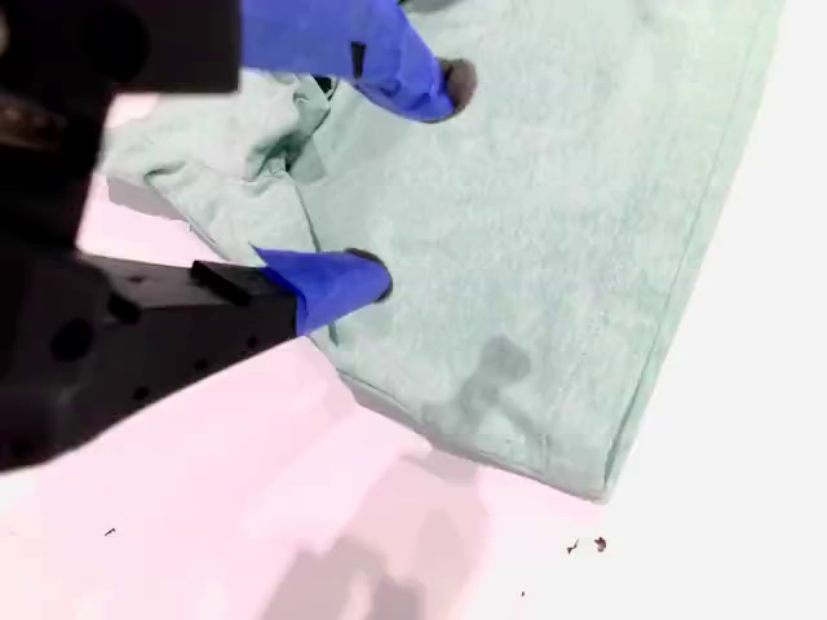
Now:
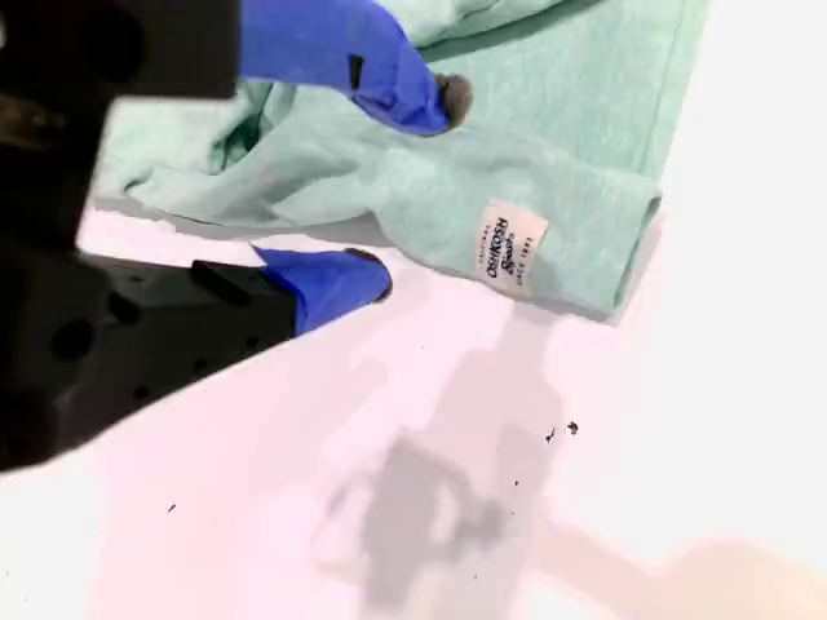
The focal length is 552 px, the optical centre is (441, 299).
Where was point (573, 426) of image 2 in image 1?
[600, 542]
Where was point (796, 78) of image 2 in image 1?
out of view
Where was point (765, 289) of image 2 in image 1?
out of view
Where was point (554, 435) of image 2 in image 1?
[577, 548]
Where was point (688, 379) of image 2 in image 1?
[747, 517]
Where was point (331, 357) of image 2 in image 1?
[341, 402]
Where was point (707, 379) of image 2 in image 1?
[770, 522]
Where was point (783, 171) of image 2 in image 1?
out of view
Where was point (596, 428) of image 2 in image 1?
[628, 549]
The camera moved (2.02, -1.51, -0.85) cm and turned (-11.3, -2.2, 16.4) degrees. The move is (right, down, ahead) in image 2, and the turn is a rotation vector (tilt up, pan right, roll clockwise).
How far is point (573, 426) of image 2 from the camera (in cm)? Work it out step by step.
Match in image 1: (600, 542)
Lens distortion: too large to triangulate
Estimated depth ~ 15.1 cm
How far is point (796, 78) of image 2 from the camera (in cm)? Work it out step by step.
Match in image 1: out of view, so can't triangulate
Estimated depth ~ 13.0 cm
